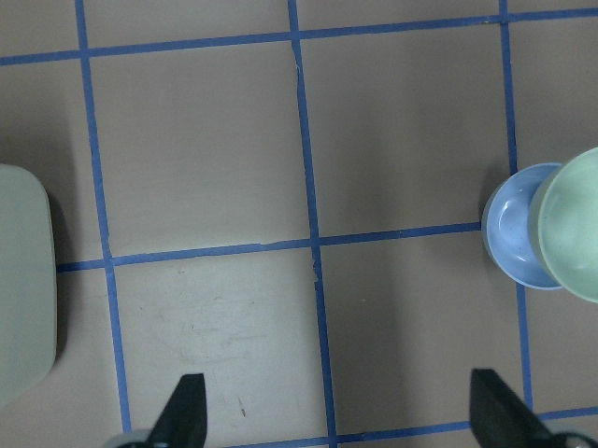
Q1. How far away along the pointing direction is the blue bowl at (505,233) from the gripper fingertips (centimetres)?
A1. Roughly 34.1 centimetres.

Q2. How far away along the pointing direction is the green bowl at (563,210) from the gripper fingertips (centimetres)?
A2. Roughly 32.5 centimetres.

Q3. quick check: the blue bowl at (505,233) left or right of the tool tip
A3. Right, judging by the image.

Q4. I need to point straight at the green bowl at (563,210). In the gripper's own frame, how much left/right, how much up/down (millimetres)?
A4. It's 274 millimetres right and 38 millimetres up in the gripper's frame.

